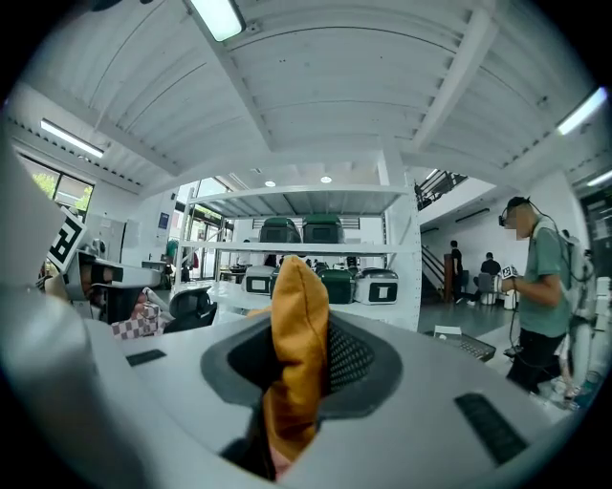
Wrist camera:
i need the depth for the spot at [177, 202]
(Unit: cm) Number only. 366.3
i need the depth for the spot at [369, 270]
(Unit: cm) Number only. 102.0
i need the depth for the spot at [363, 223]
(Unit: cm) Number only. 536.3
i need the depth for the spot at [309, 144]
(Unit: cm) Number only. 159.7
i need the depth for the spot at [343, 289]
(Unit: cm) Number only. 98.5
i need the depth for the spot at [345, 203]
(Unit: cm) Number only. 120.4
